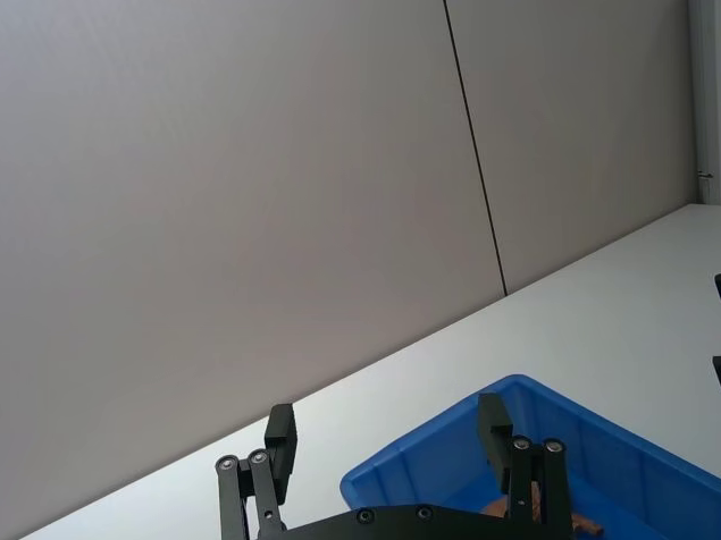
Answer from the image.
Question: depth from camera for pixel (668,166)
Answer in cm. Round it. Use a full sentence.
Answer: Along the camera's viewing axis, pixel (668,166) is 76 cm out.

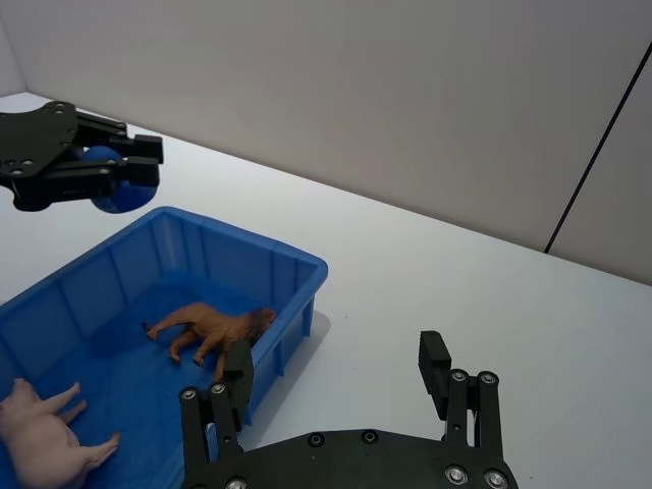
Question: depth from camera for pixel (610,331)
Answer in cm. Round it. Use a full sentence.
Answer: Along the camera's viewing axis, pixel (610,331) is 39 cm out.

